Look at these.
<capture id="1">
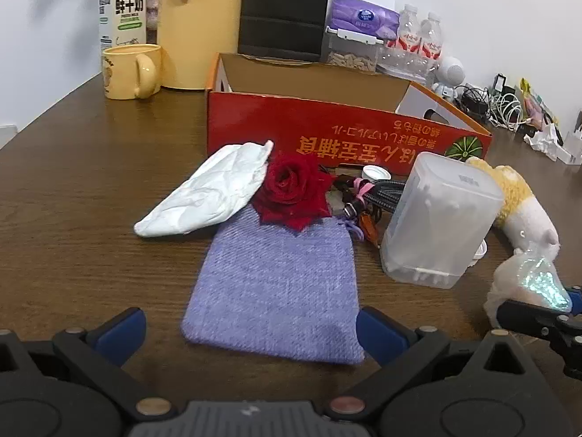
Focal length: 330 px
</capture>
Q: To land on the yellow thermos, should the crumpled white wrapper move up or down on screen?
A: up
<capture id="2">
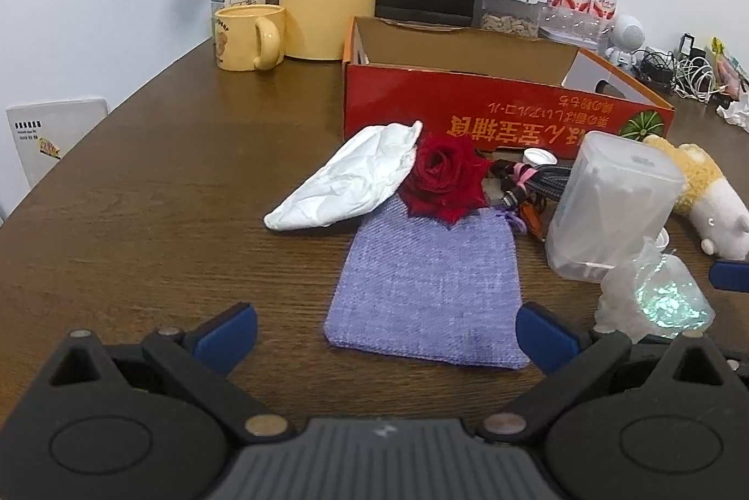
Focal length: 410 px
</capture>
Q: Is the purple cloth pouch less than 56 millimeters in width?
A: No
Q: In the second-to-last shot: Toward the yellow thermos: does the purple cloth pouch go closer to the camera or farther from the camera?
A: farther
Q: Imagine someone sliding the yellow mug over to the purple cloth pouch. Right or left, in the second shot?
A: right
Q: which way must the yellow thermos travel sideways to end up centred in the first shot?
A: right
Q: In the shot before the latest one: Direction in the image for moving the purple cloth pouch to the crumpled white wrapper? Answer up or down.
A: up
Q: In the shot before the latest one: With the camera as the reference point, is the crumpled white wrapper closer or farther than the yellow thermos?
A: closer
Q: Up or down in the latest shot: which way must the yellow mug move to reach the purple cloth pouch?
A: down
